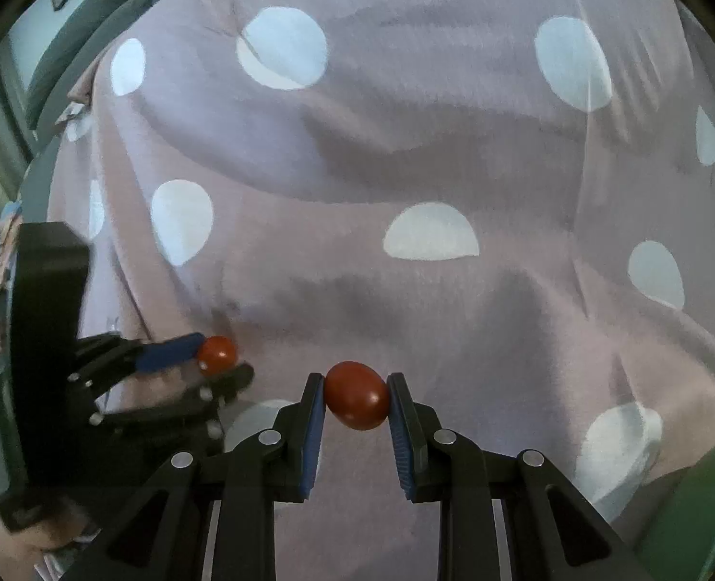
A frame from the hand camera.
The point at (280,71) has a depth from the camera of 0.155 m.
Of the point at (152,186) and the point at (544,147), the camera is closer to the point at (544,147).
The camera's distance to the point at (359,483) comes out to 0.127 m.
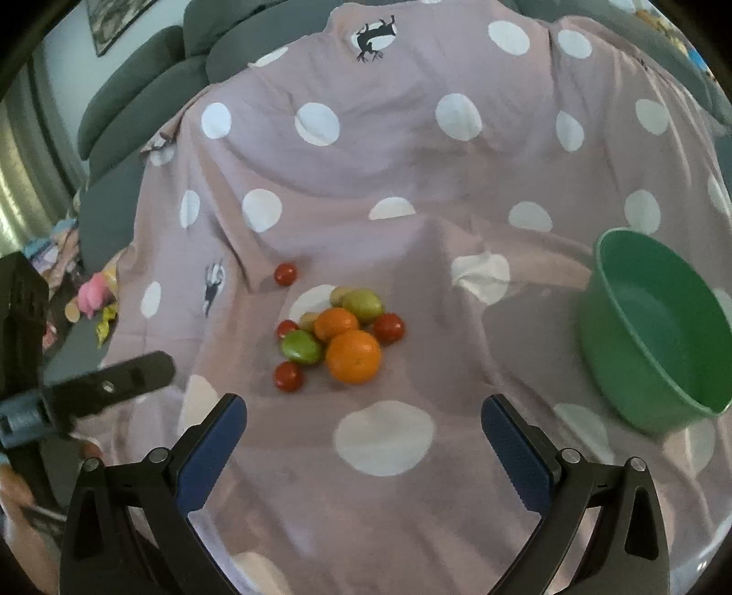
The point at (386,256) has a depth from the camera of 0.348 m.
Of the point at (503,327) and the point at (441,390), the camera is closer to the point at (441,390).
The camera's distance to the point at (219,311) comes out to 0.310 m.
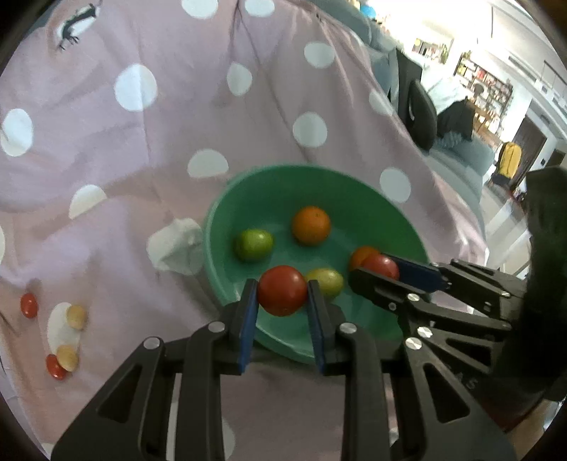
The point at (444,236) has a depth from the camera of 0.327 m.
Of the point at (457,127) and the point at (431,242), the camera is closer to the point at (431,242).
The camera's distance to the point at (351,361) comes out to 0.060 m.
